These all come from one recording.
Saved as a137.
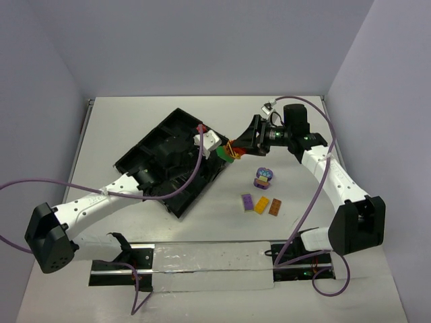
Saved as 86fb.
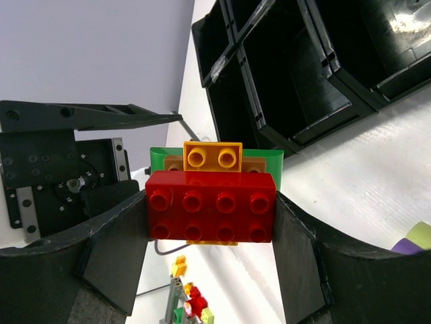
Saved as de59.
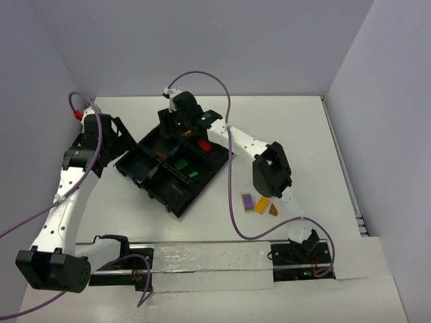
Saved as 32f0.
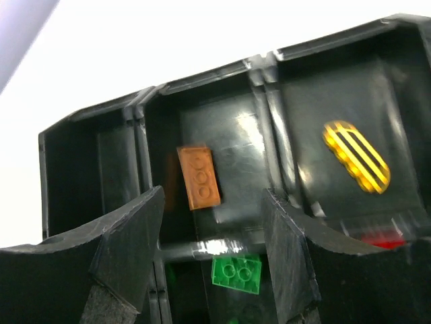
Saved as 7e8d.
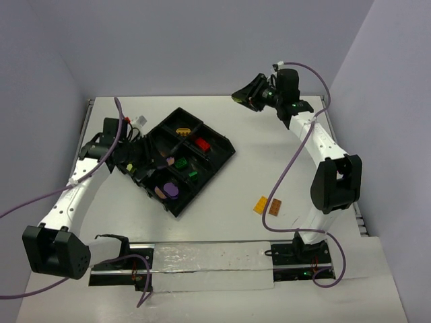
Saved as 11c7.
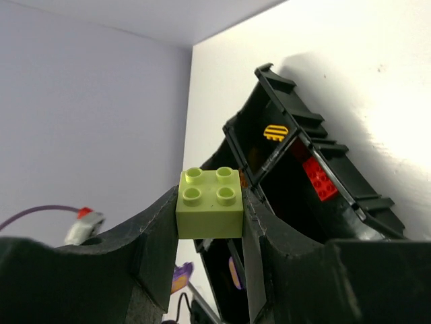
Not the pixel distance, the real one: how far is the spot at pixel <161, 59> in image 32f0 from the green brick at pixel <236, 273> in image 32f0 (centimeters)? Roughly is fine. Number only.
26
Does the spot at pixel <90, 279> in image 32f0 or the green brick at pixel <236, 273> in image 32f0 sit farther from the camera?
green brick at pixel <236, 273> in image 32f0
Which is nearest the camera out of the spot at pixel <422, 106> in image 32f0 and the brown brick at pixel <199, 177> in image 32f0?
spot at pixel <422, 106> in image 32f0
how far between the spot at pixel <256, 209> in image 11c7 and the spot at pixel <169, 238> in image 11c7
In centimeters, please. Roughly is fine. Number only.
4
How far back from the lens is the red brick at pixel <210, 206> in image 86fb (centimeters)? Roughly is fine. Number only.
13
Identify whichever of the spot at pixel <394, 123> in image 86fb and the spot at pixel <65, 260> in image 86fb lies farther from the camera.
spot at pixel <394, 123> in image 86fb
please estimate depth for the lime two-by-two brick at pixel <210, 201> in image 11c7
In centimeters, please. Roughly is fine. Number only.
13
